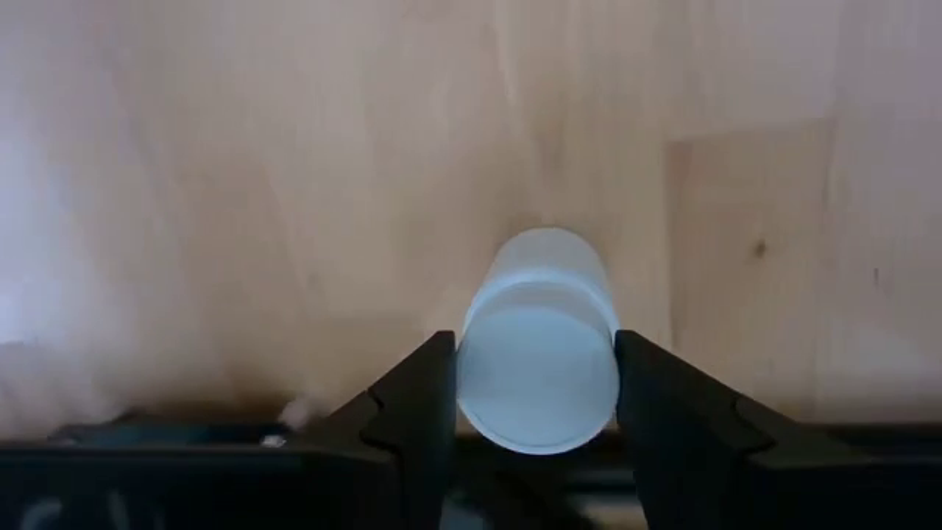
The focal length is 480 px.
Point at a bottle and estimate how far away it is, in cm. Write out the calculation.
Position in the image: (537, 358)
Edge pixels: (459, 341), (614, 341)
Size in the image = 614 − 459 = 155 px
Real size ≈ 3.0 cm
Depth = focal length × real size ÷ size in the image = 480 × 3.0 ÷ 155 = 9.3 cm
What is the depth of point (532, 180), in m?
0.15
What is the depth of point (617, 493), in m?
0.17
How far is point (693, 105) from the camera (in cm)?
14.0
